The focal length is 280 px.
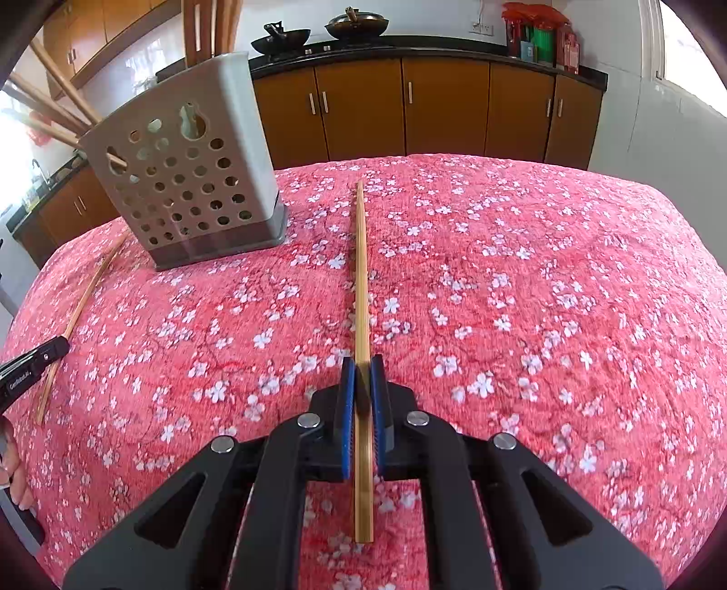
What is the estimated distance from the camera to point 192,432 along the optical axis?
112mm

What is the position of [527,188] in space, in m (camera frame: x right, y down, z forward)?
(0.168, -0.109, 0.237)

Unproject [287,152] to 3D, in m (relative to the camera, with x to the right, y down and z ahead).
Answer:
(-0.373, -0.707, 1.227)

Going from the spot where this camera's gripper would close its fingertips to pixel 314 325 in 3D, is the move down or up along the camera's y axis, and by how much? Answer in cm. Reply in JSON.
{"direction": "up", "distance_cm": 2.0}

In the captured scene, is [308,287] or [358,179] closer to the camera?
[308,287]

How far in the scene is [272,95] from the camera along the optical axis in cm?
99.0

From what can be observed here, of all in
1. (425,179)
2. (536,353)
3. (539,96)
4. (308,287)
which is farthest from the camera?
(539,96)

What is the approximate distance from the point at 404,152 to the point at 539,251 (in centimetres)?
126.9

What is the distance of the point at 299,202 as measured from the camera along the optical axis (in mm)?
241

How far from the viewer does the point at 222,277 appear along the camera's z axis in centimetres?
18.3

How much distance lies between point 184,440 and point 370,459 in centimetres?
9.6

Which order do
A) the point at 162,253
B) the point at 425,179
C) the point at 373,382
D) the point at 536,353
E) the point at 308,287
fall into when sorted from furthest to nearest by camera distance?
the point at 425,179
the point at 162,253
the point at 308,287
the point at 536,353
the point at 373,382

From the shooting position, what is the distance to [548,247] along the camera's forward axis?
179 millimetres

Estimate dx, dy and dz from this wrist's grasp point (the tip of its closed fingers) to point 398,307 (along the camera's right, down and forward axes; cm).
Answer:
(1.8, -3.0, 2.5)

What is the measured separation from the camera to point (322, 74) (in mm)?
933

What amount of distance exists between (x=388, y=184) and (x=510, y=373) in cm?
19.6

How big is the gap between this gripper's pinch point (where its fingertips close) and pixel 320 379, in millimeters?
22

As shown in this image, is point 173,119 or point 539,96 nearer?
point 173,119

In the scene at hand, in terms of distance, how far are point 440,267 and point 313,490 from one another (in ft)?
0.473

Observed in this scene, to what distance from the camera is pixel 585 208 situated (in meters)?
0.211

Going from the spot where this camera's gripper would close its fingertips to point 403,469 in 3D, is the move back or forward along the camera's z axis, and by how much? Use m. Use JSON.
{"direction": "back", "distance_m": 0.068}

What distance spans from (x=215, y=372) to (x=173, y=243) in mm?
124

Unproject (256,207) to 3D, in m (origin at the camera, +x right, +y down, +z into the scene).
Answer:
(-0.074, -0.061, 0.179)

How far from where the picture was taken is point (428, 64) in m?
0.892

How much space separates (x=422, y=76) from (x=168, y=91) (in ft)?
4.114

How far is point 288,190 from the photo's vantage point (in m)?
0.258

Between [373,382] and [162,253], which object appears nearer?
[373,382]
